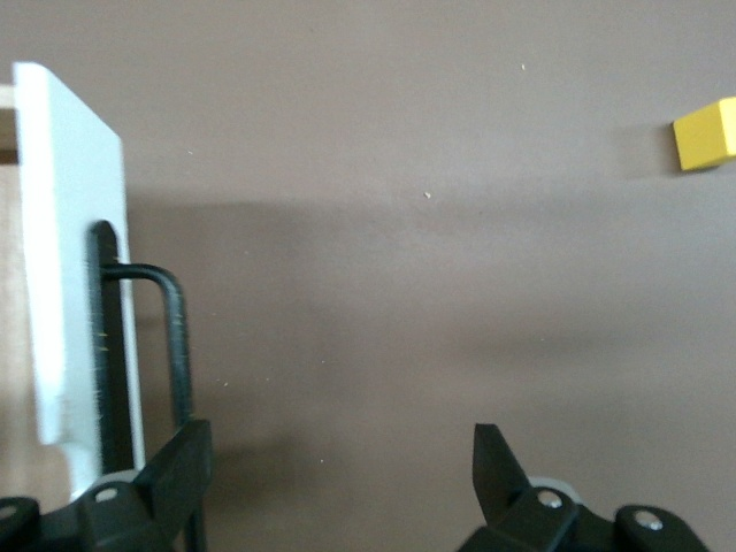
(1) Tell me if the drawer at pixel (69, 288) is further right than the fingers.
Solution: no
(2) How far must you still advance to be level with the drawer at pixel (69, 288)?
Solution: around 0.7 centimeters
